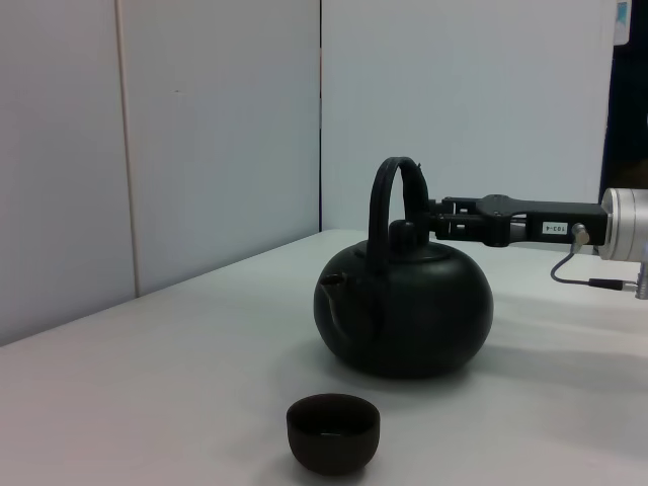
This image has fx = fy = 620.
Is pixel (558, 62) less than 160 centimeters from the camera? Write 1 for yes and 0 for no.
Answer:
1
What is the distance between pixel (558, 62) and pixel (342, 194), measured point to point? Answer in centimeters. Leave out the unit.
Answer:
35.7
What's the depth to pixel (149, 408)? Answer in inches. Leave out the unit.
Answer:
16.2
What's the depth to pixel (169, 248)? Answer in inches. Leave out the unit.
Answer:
27.2
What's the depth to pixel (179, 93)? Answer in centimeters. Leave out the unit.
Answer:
67.5
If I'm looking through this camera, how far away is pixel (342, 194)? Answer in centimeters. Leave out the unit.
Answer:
97.6
